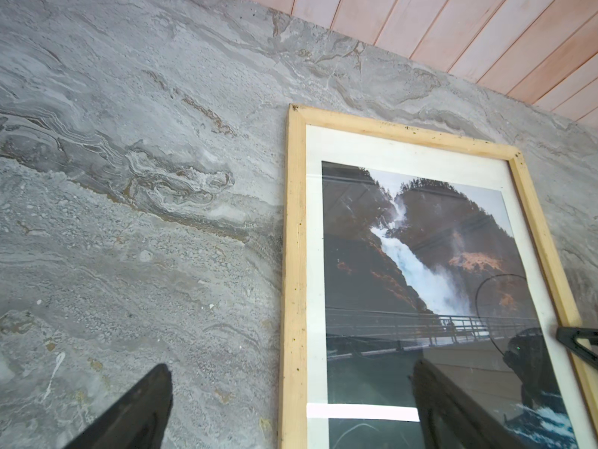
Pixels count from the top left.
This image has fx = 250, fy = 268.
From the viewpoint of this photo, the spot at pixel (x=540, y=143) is 0.471 metres away.
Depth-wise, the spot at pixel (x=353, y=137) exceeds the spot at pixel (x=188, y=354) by 0.132 metres.
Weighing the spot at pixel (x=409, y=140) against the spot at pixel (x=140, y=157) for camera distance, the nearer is the spot at pixel (x=140, y=157).
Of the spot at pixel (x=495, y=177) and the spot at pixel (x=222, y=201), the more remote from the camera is the spot at pixel (x=495, y=177).
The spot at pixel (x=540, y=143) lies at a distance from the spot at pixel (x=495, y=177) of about 0.186 metres.
